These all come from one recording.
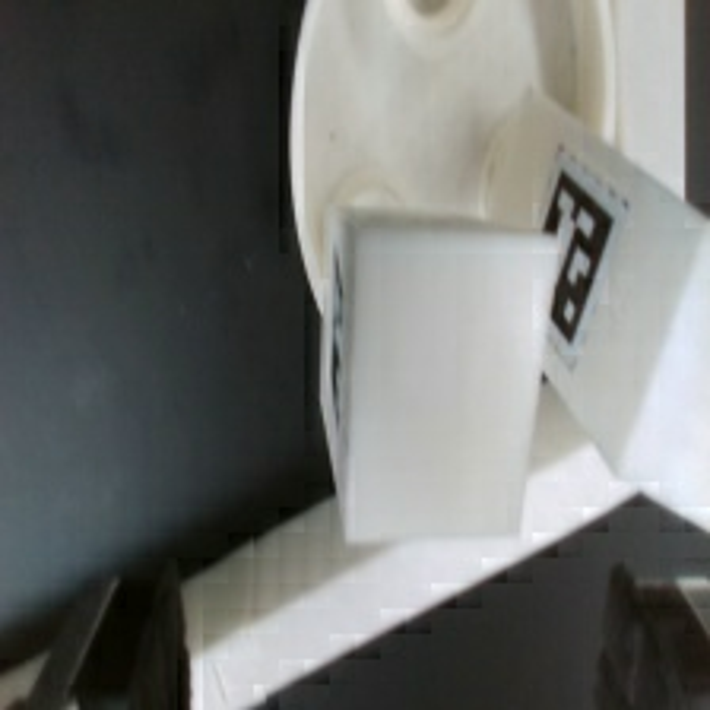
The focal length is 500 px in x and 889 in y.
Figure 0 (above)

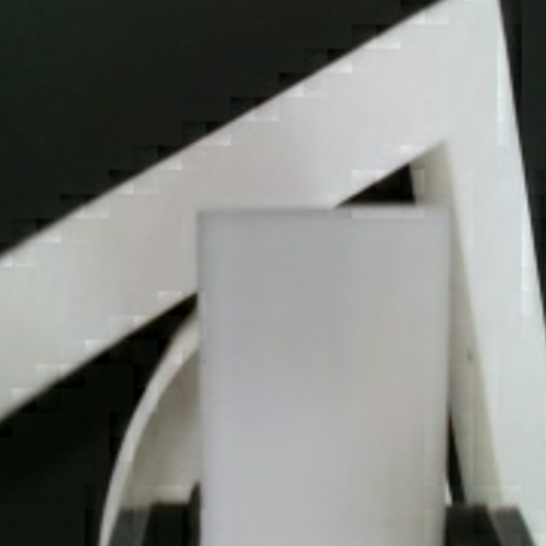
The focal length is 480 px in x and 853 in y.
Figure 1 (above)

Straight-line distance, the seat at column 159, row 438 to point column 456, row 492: 0.10 metres.
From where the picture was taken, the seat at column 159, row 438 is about 0.15 metres away.
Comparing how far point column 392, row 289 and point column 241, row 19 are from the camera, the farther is point column 241, row 19.
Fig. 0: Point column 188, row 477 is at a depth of 0.21 metres.
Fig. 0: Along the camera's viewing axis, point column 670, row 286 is 0.11 metres out.
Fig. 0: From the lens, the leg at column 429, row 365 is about 0.09 metres away.
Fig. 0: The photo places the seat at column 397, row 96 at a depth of 0.17 metres.
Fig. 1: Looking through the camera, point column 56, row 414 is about 0.15 metres away.
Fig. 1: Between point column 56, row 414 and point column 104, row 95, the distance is 0.06 metres.
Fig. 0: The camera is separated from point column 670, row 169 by 0.16 metres.
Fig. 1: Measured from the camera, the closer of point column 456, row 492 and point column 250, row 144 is point column 250, row 144.
